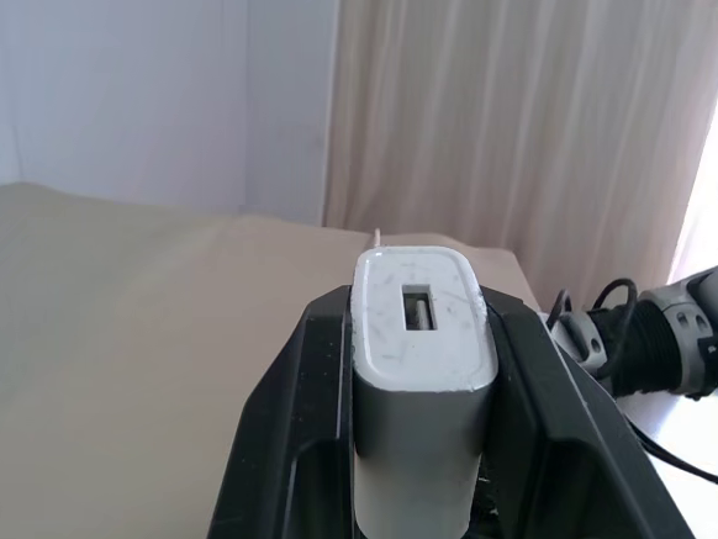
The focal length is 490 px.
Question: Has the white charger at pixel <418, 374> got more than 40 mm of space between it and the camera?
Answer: Yep

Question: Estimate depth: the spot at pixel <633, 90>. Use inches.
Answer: 55.0 in

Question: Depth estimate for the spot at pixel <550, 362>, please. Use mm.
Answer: 69 mm

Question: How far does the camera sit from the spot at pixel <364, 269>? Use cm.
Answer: 8.6 cm

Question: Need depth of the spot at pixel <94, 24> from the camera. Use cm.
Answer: 90.1 cm

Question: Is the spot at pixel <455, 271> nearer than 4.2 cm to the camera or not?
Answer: Nope

